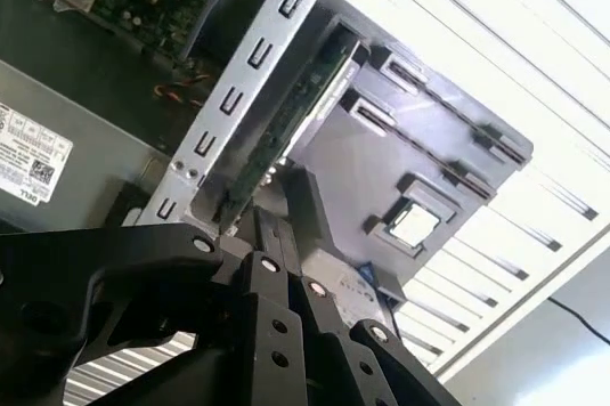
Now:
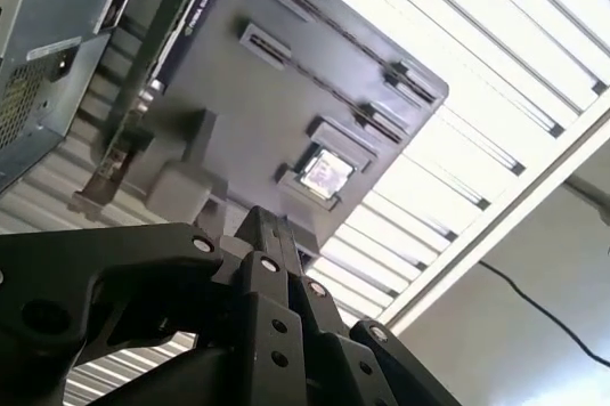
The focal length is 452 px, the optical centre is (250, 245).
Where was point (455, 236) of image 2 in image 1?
[526, 275]
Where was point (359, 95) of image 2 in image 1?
[449, 154]
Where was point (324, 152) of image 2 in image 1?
[414, 206]
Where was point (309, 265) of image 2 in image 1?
[396, 308]
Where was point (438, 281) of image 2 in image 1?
[507, 316]
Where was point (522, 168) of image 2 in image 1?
[595, 213]
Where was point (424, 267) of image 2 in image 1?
[495, 304]
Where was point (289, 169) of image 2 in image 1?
[379, 221]
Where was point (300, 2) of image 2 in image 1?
[406, 78]
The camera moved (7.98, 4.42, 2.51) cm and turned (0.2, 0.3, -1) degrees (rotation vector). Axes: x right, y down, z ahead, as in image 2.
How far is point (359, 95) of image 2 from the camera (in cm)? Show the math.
Match in image 1: (449, 154)
Lens distortion: small
Without the rotation = (449, 154) rotated by (-0.2, -0.3, 1) degrees = (448, 159)
Disparity in x = 448 - 359 = 89 px
Pixels from centre = 448 - 250 = 198 px
Depth = (focal length · move right - pixels from centre · move ahead) / disparity = (452 · 7.98 - 198 · 2.51) / 89 = (3606.96 - 496.98) / 89 = 3109.98 / 89 = 34.9 cm
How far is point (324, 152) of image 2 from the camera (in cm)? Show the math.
Match in image 1: (414, 206)
Lens distortion: small
Without the rotation = (414, 206) rotated by (-0.2, -0.3, 1) degrees = (412, 211)
Disparity in x = 412 - 324 = 88 px
Pixels from centre = 412 - 250 = 162 px
Depth = (focal length · move right - pixels from centre · move ahead) / disparity = (452 · 7.98 - 162 · 2.51) / 88 = (3606.96 - 406.62) / 88 = 3200.34 / 88 = 36.4 cm
